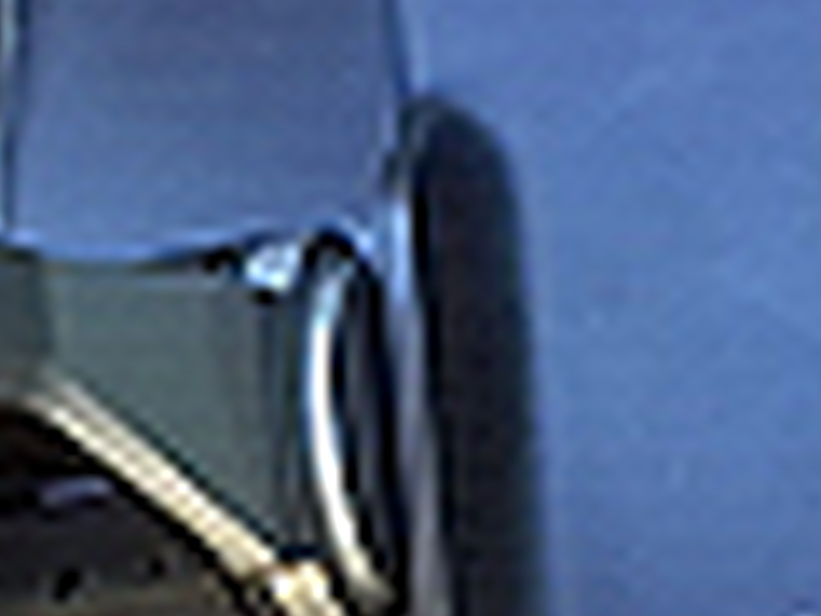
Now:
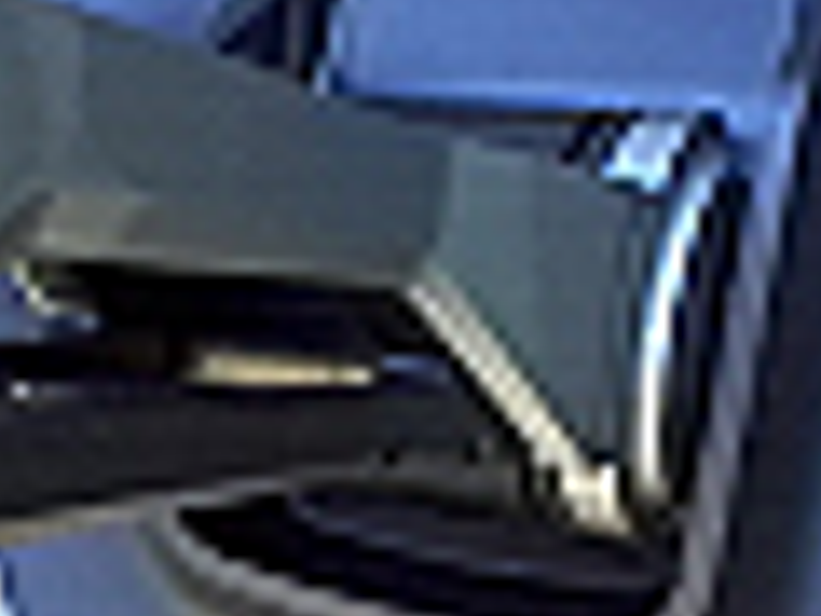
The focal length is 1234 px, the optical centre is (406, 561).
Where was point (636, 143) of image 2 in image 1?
[264, 262]
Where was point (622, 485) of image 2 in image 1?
[334, 586]
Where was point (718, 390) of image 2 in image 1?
[405, 476]
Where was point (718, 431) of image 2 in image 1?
[417, 517]
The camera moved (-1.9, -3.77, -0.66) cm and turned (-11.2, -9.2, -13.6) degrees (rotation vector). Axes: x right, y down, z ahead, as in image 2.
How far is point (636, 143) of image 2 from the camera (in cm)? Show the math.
Same point in image 1: (264, 262)
Lens distortion: small
Corrected for the turn = (264, 262) rotated by (11.2, 9.2, 13.6) degrees = (568, -11)
Parallax in y = -11 - 143 = -154 px
Pixels from centre = -11 - 561 = -572 px
Depth = (focal length · move down - pixels from centre · move ahead) / parallax = (1234 · (-3.77) - (-572) · (-0.66)) / (-154) = (-4652.18 - 377.52) / (-154) = -5029.7 / (-154) = 32.7 cm
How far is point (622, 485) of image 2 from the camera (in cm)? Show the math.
Same point in image 1: (334, 586)
Lens distortion: small
Corrected for the turn = (334, 586) rotated by (11.2, 9.2, 13.6) degrees = (557, 350)
Parallax in y = 350 - 485 = -135 px
Pixels from centre = 350 - 561 = -211 px
Depth = (focal length · move down - pixels from centre · move ahead) / parallax = (1234 · (-3.77) - (-211) · (-0.66)) / (-135) = (-4652.18 - 139.26) / (-135) = -4791.44 / (-135) = 35.5 cm
